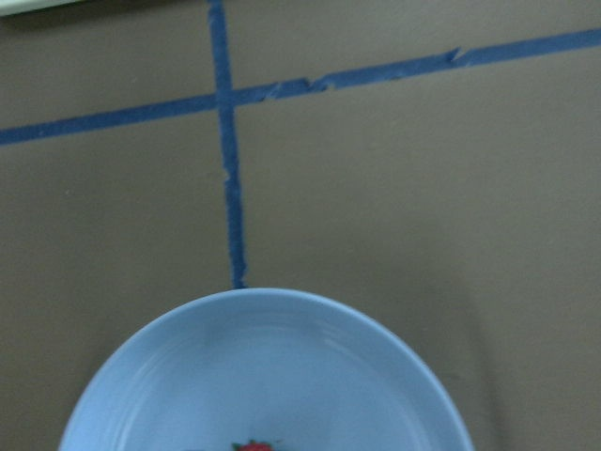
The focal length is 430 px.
### How far back from the lens is the spot at pixel 136,178?
(A) 14.6 cm
(B) 42.8 cm
(C) 8.5 cm
(D) 25.0 cm
(D) 25.0 cm

### How far back from the lens is the spot at pixel 70,319?
(A) 24.3 cm
(B) 35.3 cm
(C) 16.8 cm
(A) 24.3 cm

### From the spot at pixel 136,178, how far is the spot at pixel 70,319?
(A) 8.8 cm
(B) 4.0 cm
(C) 19.2 cm
(D) 1.8 cm
(A) 8.8 cm

